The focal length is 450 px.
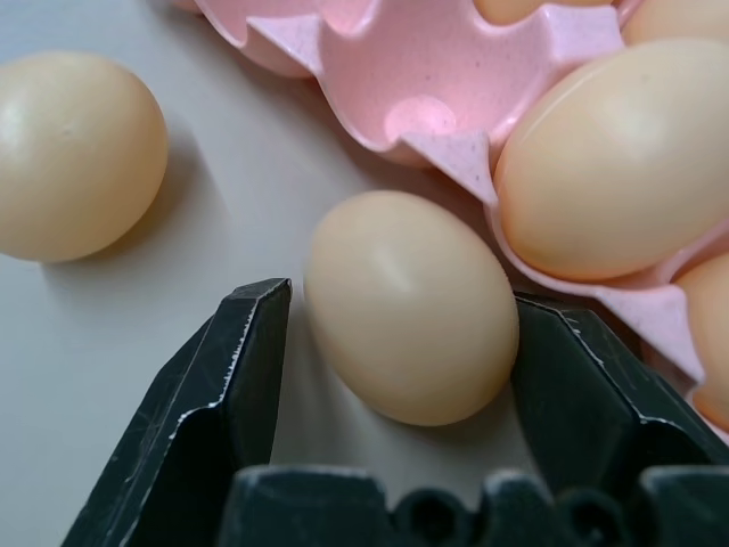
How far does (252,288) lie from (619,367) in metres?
0.067

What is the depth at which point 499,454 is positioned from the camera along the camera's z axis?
0.095m

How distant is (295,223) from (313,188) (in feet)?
0.036

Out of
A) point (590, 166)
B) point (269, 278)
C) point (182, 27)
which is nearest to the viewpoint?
point (590, 166)

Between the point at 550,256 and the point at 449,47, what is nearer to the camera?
the point at 550,256

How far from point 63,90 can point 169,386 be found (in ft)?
0.222

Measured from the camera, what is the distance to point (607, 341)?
0.243 ft

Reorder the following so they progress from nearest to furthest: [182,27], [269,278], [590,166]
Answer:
[590,166] < [269,278] < [182,27]

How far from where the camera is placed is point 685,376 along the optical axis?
0.243 ft

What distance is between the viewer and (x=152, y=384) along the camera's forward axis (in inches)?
2.53

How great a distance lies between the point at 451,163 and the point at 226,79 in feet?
0.269

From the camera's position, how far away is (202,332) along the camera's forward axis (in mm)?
72

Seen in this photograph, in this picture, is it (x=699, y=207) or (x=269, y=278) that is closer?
(x=699, y=207)

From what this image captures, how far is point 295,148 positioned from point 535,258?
71 millimetres

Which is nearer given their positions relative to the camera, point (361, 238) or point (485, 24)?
point (361, 238)

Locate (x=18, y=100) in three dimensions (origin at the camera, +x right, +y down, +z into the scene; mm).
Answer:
(-66, -34, 86)

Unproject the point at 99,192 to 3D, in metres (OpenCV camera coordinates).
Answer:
(-0.054, -0.017, 0.093)

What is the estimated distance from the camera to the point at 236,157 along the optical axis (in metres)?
0.121

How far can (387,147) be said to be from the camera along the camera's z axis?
0.089m

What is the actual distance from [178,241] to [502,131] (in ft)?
0.269

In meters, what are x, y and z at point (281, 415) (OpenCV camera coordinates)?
(-0.017, 0.031, 0.097)

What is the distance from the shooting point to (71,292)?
0.108m

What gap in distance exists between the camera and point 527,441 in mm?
84
